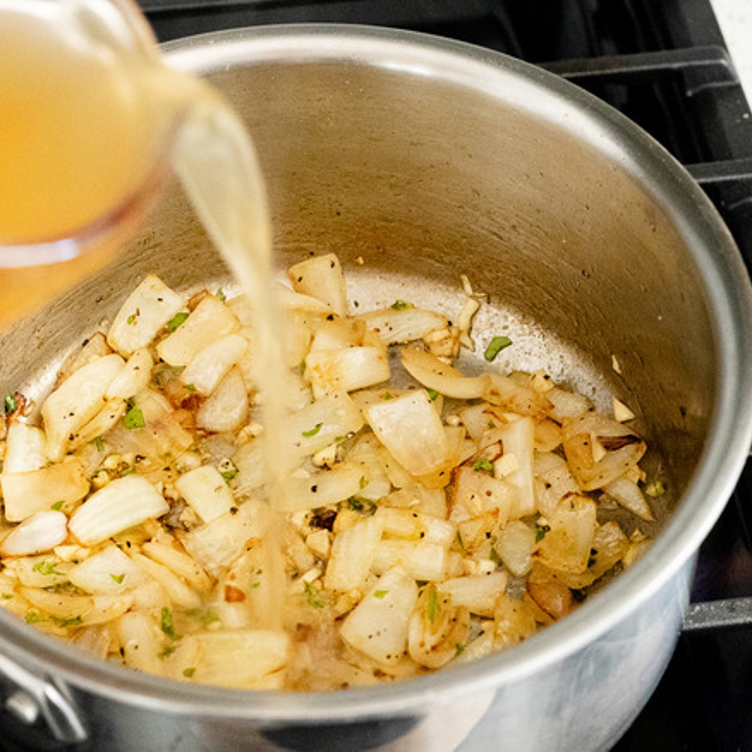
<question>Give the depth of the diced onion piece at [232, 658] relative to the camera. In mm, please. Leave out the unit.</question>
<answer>456</answer>
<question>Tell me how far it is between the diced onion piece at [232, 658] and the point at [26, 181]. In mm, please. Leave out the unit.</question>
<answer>134</answer>
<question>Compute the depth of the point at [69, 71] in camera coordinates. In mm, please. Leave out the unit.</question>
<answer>384</answer>
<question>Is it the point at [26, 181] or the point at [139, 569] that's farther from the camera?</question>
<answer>point at [139, 569]</answer>
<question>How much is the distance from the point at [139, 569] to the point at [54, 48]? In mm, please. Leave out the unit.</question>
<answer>162</answer>
